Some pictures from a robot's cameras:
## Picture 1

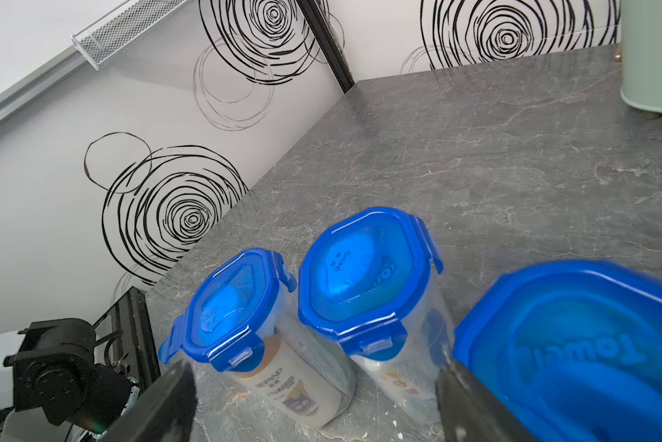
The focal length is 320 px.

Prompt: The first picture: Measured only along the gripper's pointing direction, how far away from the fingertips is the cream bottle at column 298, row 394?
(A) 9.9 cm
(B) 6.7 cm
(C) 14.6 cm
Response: (A) 9.9 cm

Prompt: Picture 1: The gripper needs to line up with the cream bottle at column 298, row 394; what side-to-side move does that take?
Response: Left: 1.8 cm.

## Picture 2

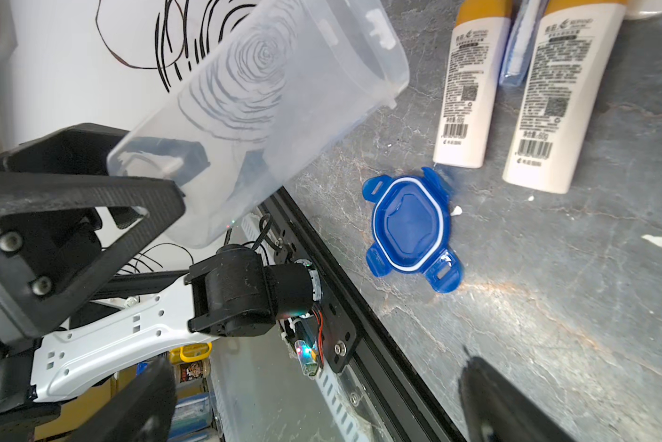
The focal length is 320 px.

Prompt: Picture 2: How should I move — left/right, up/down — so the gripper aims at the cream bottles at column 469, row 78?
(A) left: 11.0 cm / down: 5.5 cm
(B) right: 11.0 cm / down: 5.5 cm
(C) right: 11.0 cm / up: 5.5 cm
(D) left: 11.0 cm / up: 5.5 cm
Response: (C) right: 11.0 cm / up: 5.5 cm

